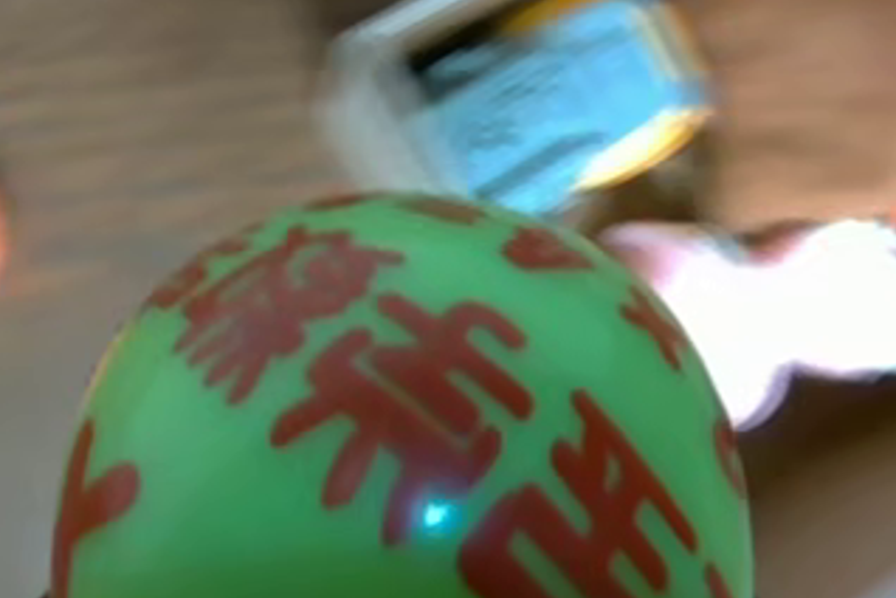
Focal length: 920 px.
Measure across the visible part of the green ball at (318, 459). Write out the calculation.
True span ≈ 4.6 cm
Edge pixels: (71, 459), (736, 459)
Span in the image = 736 - 71 = 665 px
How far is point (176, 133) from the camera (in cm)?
30.2
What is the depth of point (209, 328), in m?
0.061
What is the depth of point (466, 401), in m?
0.055
